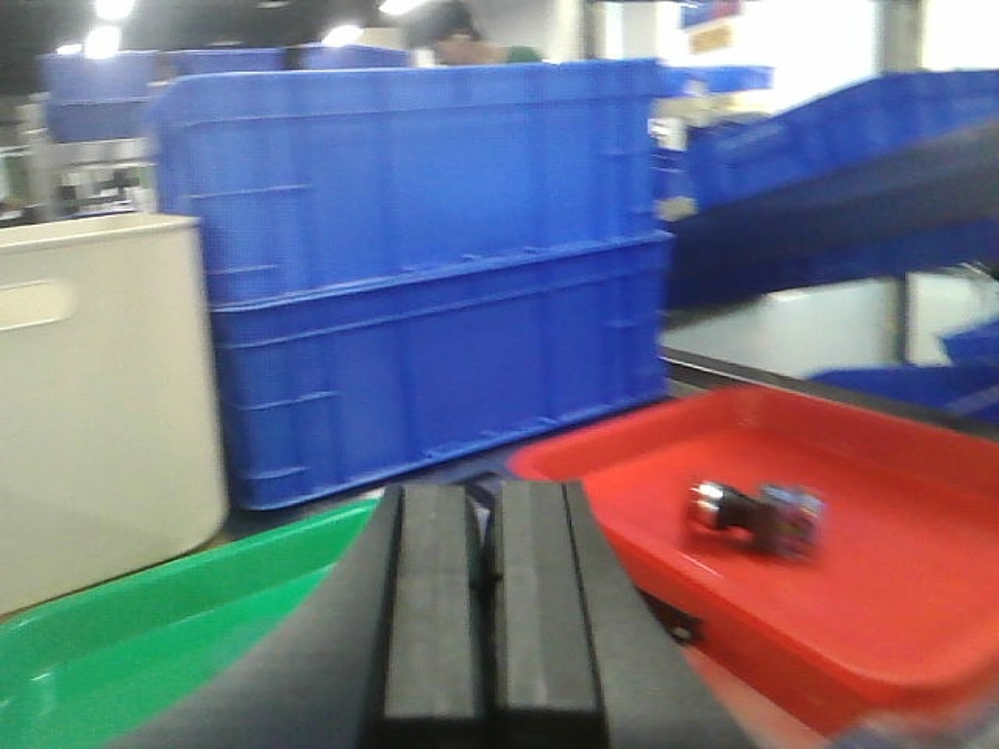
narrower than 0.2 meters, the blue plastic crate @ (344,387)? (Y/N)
Y
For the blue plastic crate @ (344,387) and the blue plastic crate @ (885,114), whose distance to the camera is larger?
blue plastic crate @ (885,114)
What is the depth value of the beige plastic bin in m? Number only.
0.502
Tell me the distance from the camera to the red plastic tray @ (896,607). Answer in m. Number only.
0.406
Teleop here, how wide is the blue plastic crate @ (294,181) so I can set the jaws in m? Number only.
0.152
